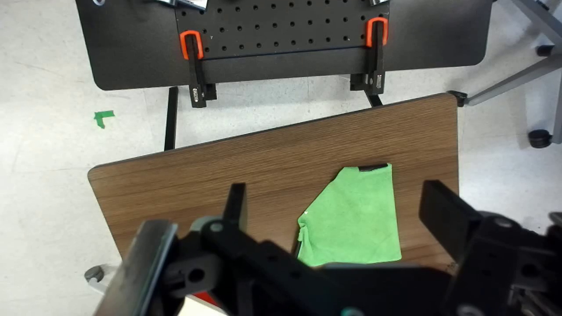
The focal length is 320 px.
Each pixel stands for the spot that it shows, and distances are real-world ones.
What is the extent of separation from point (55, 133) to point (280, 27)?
47.20 inches

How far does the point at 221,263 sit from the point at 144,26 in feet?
1.627

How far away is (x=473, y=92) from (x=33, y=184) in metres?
1.830

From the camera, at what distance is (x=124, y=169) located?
1.797ft

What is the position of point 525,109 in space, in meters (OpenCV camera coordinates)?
(0.993, -0.204, 1.318)

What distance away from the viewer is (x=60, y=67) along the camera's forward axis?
120.7cm

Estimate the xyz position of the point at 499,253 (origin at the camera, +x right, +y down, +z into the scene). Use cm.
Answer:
(6.3, 2.8, 9.4)

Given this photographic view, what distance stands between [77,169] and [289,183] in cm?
114.8

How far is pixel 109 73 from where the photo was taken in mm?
519

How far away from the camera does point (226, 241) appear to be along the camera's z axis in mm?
108

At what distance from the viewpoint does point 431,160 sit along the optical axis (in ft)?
1.822

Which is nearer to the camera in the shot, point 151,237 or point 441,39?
point 151,237

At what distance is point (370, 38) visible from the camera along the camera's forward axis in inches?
19.44

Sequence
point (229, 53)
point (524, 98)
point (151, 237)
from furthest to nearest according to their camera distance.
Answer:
point (524, 98) → point (229, 53) → point (151, 237)

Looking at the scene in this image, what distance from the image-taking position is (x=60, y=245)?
1.432m

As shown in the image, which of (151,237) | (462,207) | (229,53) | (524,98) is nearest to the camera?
(151,237)

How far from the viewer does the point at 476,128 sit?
52.81 inches

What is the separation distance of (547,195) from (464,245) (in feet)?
5.677

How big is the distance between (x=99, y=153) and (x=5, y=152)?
0.361m

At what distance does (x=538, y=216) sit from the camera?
1480mm

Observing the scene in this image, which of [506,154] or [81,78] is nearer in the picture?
[81,78]

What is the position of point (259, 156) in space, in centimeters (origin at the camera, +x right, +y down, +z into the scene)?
(-3.9, -0.4, 54.8)

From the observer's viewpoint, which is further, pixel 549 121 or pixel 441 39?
pixel 549 121
